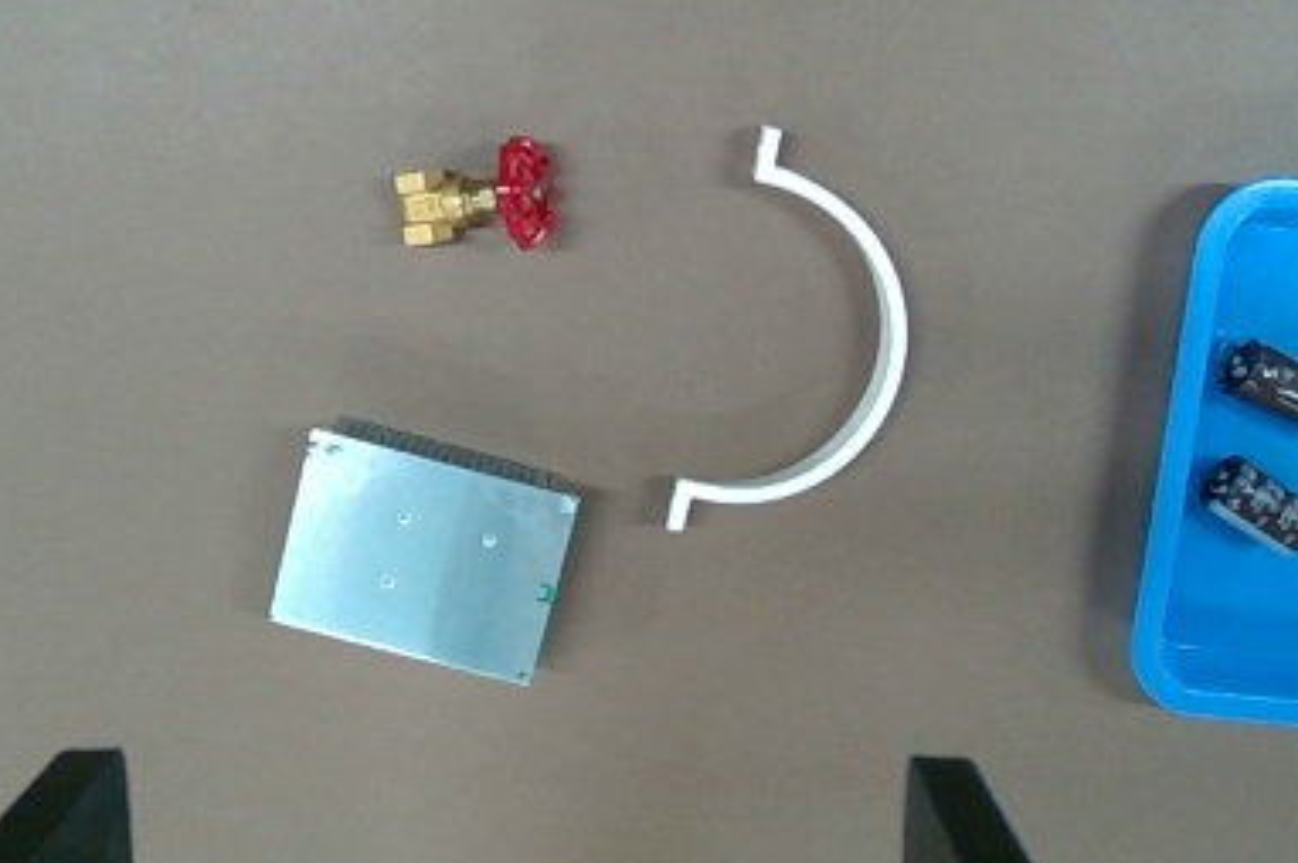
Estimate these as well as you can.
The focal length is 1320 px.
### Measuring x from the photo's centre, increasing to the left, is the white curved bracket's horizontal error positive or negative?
negative

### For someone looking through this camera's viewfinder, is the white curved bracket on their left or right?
right

